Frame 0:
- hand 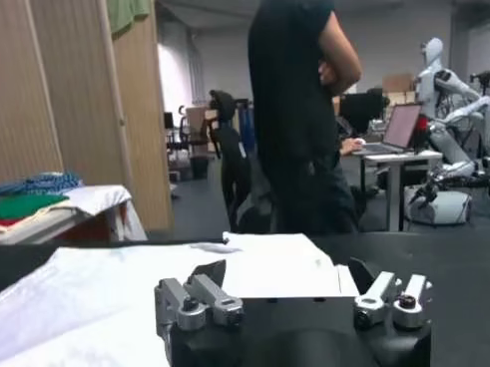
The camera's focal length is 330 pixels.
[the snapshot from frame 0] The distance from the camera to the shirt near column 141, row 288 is 43.3 cm.
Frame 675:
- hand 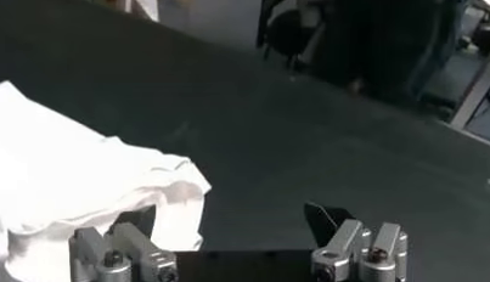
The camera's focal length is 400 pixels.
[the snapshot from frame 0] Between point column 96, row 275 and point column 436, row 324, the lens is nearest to point column 436, row 324.
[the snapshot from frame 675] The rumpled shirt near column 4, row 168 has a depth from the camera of 29.2 cm.
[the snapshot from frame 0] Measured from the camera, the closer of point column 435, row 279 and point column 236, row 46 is point column 435, row 279.
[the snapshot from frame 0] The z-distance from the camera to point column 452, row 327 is 31.1 cm.
